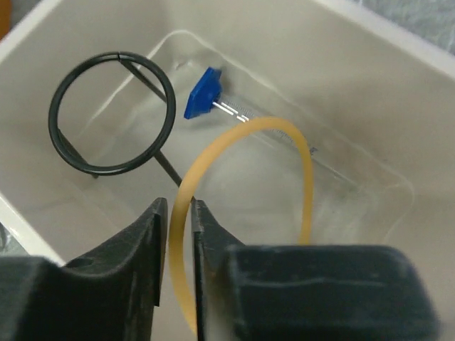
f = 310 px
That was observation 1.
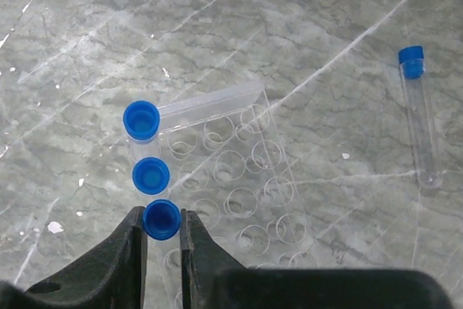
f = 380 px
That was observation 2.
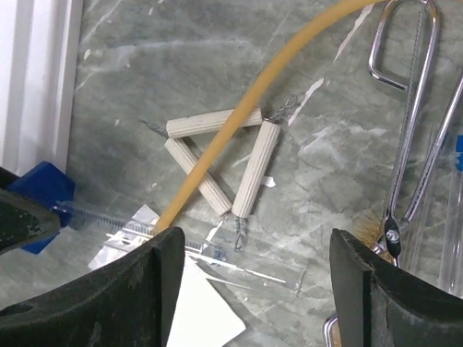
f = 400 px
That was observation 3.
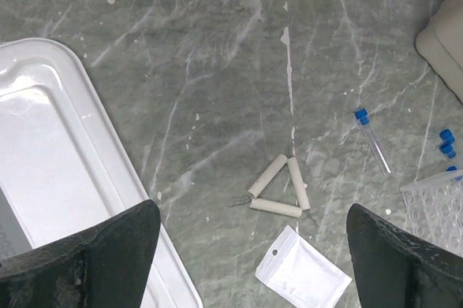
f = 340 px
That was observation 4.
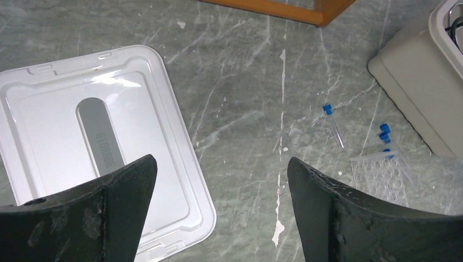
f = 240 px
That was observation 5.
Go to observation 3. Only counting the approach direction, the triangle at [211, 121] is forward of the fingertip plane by 8.9 centimetres.
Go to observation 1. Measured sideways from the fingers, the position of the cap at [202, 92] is 1.5 centimetres right.
